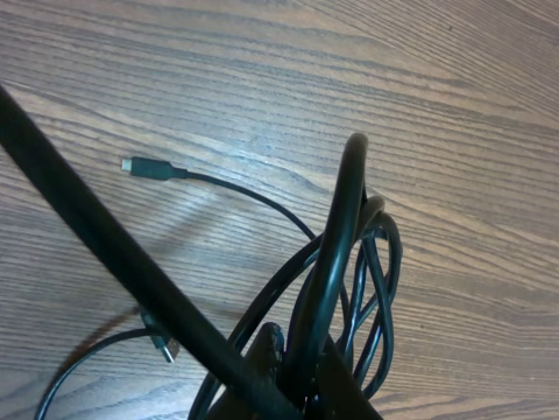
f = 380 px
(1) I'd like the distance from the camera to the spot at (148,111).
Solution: Approximately 25.2 cm.
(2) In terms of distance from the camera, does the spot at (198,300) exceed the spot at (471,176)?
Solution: No
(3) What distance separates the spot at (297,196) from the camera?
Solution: I'd say 28.4 cm.
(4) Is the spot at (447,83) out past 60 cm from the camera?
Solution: No
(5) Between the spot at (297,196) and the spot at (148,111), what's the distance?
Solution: My estimate is 11.7 cm.
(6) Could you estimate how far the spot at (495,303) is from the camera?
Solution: Close to 34.7 cm.
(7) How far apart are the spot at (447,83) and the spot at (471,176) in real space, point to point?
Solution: It comes to 8.7 cm.
